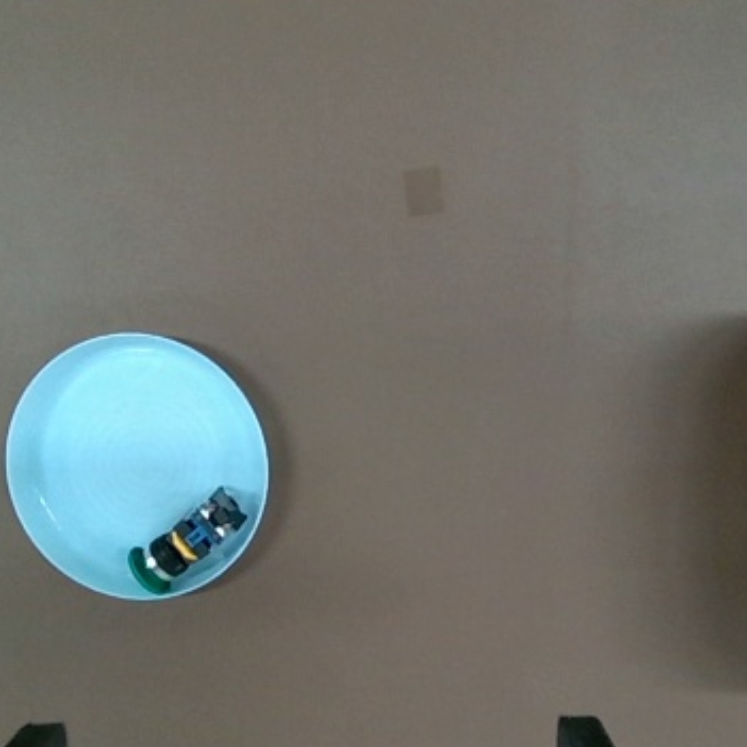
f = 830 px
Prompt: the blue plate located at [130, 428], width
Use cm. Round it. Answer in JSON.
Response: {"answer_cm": 18}

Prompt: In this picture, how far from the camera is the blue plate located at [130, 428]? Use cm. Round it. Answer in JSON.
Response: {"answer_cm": 58}

